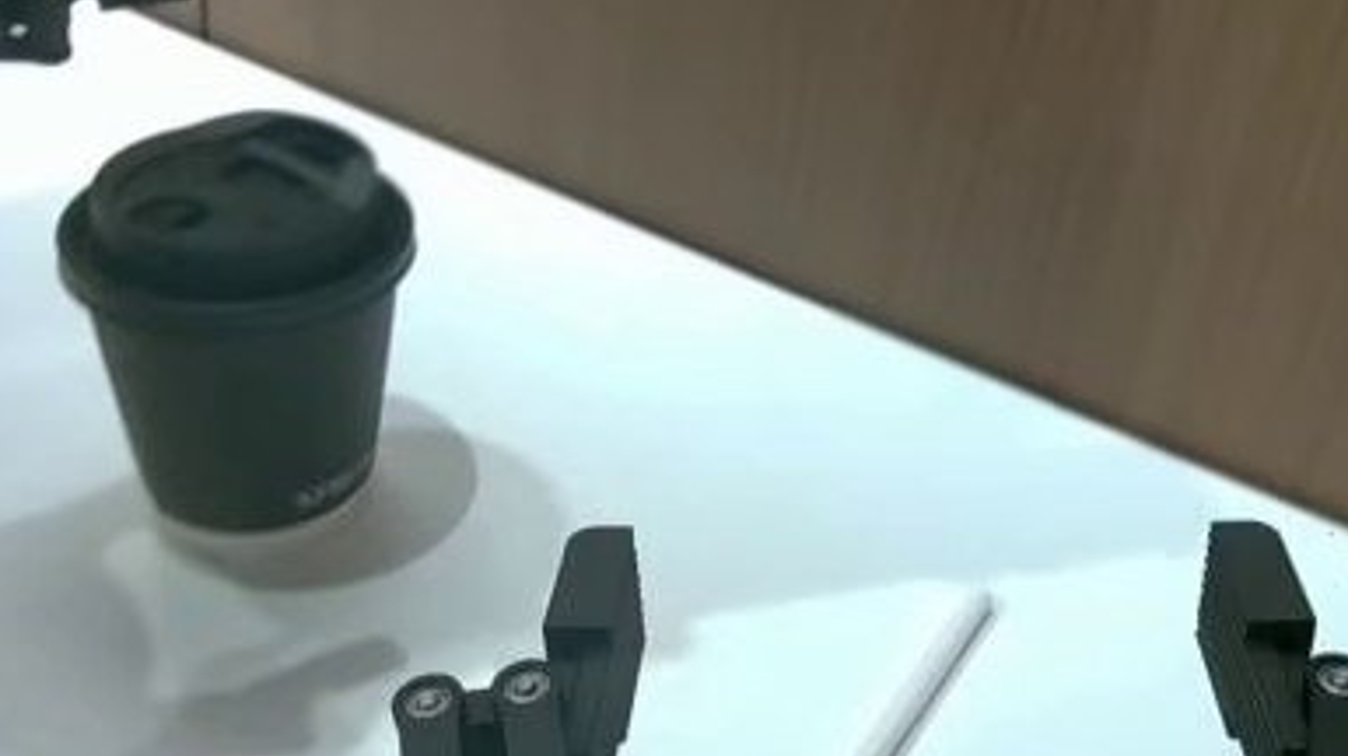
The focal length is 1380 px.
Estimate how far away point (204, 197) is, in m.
0.35
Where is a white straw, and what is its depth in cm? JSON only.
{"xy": [898, 719], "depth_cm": 38.1}
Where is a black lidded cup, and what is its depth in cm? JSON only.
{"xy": [246, 330], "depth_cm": 34.0}
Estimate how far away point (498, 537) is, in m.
0.41
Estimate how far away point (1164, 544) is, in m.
0.46
